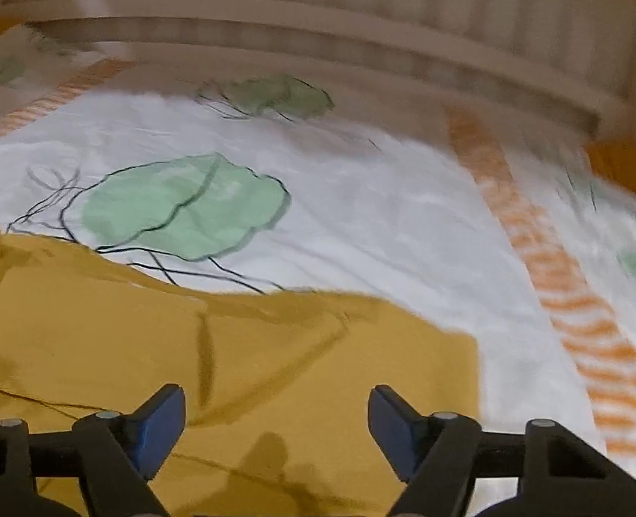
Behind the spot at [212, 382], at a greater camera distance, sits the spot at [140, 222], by 0.170 metres.
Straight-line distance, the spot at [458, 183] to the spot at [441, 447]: 0.633 metres.
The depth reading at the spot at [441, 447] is 0.079 metres.
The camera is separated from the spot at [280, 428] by 0.220 metres.
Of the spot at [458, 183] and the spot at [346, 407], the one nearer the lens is the spot at [346, 407].
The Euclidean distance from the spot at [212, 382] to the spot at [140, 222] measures 0.230 metres.
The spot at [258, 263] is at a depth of 0.368 metres.
